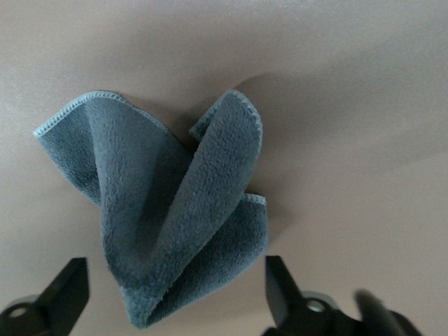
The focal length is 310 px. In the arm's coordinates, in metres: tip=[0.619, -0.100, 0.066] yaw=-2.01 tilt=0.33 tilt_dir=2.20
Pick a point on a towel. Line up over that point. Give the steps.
Towel: at (172, 219)
Spot straight below the gripper: (177, 260)
Error right in the image ≈ -0.003 m
Error up in the image ≈ 0.024 m
Image right, in the arm's axes = (cos(yaw), sin(yaw)) = (cos(-2.01), sin(-2.01)) = (-0.425, -0.905)
Image up, in the arm's axes = (-sin(yaw), cos(yaw)) = (0.905, -0.425)
Move = error right × image right + error up × image up = -0.003 × (-0.425, -0.905) + 0.024 × (0.905, -0.425) = (0.023, -0.007) m
Goal = tip + move = (0.619, -0.100) + (0.023, -0.007) = (0.642, -0.107) m
Distance to move = √(0.023² + (-0.007)²) = 0.024 m
Lined up already (within 0.02 m)? 0.024 ≥ 0.02, so no
